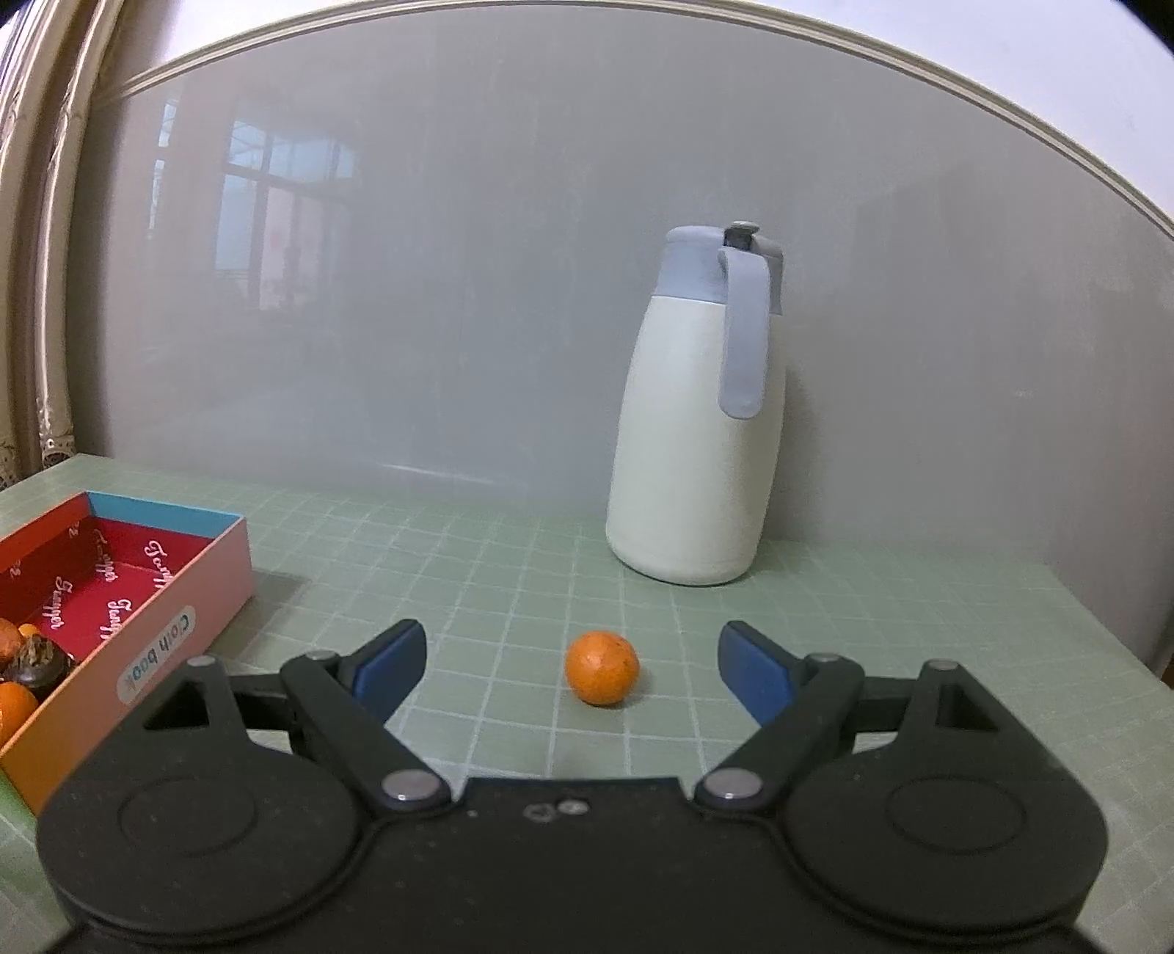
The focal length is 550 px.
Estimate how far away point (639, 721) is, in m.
0.260
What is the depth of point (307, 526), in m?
0.424
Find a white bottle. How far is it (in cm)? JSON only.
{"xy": [703, 395], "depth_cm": 35.2}
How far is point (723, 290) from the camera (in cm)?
33.4
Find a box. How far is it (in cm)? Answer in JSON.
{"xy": [132, 584], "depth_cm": 28.7}
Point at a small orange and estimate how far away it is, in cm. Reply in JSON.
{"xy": [601, 667], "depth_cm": 25.7}
